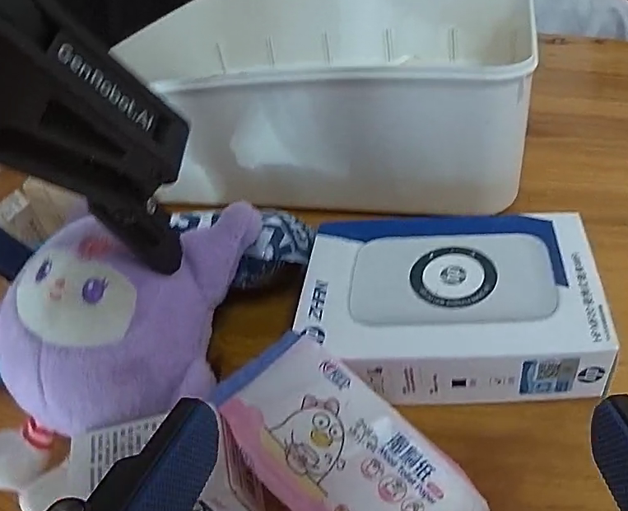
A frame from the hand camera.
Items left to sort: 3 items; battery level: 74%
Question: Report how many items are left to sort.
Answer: There are 3 items left to sort.

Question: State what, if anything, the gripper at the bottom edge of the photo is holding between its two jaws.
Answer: Nothing gripped

Question: Which is further into the scene, the pink tissue pack at <360, 461> or the white HP box at <458, 305>?
Answer: the white HP box

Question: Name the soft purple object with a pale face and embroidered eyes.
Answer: It is a purple plush toy.

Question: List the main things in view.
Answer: Plush toy, white bin, HP box, tissue pack, robot gripper, wooden table

